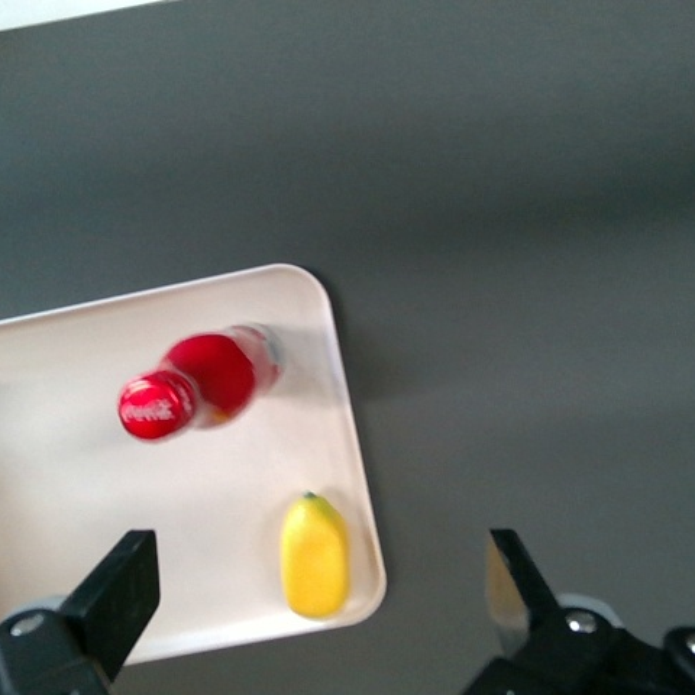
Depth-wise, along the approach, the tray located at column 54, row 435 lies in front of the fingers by 241mm.
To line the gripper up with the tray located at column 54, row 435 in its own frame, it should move 206mm left and 41mm down.
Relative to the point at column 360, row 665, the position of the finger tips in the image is higher.
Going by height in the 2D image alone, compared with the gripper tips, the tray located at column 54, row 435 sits higher.
